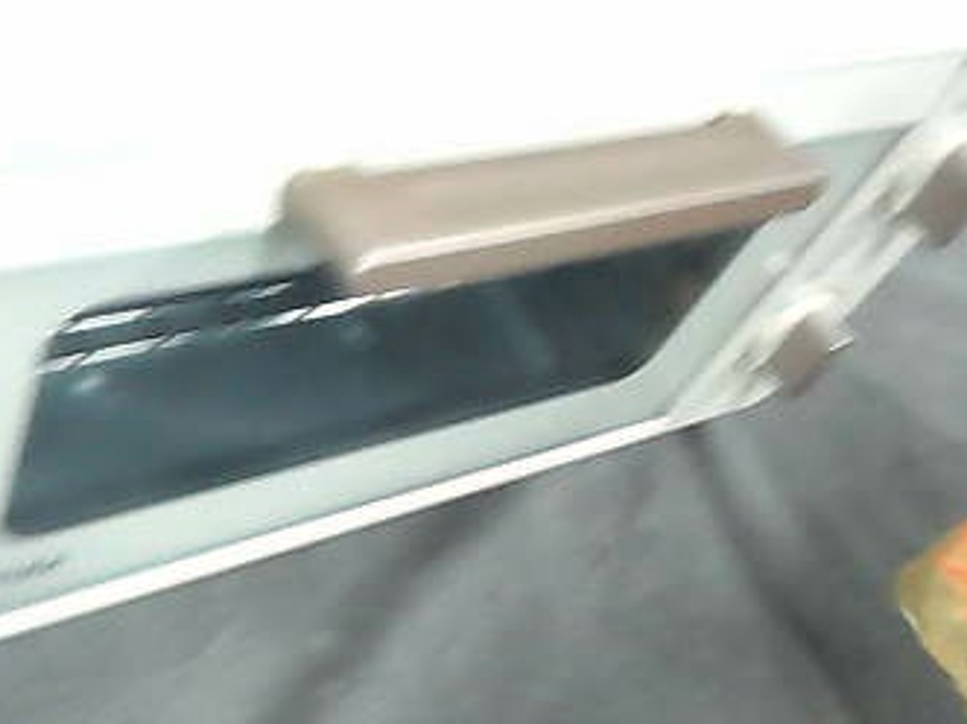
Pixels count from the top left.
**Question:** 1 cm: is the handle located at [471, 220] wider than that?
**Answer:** Yes.

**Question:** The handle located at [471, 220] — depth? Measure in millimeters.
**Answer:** 258

